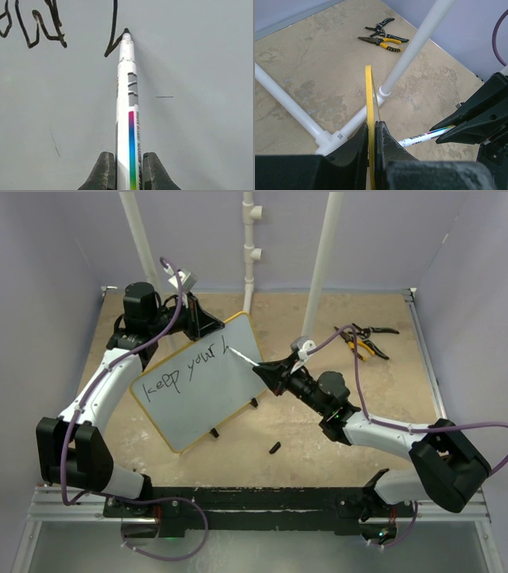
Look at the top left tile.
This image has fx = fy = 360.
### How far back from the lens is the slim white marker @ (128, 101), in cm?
16.7cm.

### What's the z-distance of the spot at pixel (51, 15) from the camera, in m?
0.229m.

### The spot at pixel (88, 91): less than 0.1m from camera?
No.

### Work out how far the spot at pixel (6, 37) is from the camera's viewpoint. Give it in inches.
9.6in.

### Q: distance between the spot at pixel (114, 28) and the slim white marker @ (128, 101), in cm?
6.9cm.

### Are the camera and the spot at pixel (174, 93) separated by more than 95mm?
Yes.

